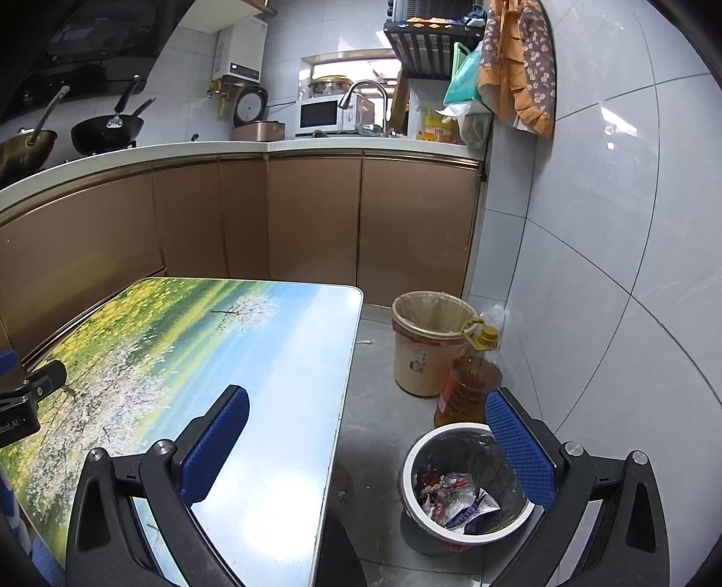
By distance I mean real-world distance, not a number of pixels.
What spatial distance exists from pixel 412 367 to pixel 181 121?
167.2cm

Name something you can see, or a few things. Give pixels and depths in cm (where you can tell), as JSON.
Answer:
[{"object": "table", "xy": [190, 361], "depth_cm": 31.8}, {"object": "oil bottle", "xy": [469, 389], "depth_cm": 64.4}, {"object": "tiled wall", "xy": [609, 270]}, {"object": "beige lined bin", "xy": [429, 343], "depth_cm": 75.8}, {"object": "black liner", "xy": [469, 488], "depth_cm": 44.1}]

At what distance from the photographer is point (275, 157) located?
1062 mm

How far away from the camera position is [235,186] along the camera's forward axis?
3.095 ft

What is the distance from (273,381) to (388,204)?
90.5 centimetres

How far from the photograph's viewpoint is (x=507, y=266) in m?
0.848

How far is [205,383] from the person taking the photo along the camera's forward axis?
288mm

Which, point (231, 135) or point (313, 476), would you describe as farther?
point (231, 135)

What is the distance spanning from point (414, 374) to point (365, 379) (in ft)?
0.657

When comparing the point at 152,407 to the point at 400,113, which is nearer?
the point at 152,407

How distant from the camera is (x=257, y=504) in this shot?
174mm

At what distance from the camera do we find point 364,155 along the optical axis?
3.187 ft

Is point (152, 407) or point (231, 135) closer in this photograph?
point (152, 407)

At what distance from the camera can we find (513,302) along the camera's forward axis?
2.668 ft

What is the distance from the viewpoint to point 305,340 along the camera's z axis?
1.250 ft

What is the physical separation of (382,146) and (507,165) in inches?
18.58

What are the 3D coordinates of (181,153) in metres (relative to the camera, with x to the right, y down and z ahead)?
(-0.582, -0.481, 0.626)

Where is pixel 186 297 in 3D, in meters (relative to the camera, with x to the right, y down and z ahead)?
(-0.362, -0.021, 0.474)
